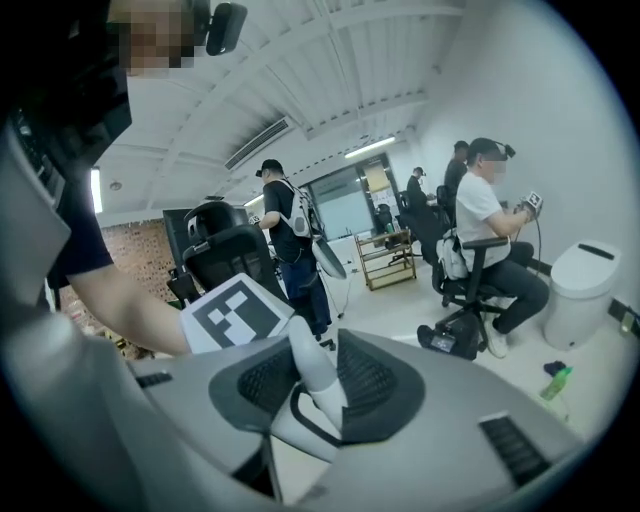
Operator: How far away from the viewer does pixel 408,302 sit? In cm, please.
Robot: Estimated at 142.9 cm.
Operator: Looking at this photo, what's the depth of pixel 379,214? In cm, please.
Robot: I'd say 234.9 cm.
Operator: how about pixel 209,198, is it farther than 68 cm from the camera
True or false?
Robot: true
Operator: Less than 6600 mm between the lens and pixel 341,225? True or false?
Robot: true
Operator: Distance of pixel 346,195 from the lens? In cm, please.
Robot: It's 399.4 cm away.
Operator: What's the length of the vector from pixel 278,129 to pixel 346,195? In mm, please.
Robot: Roughly 2578 mm.
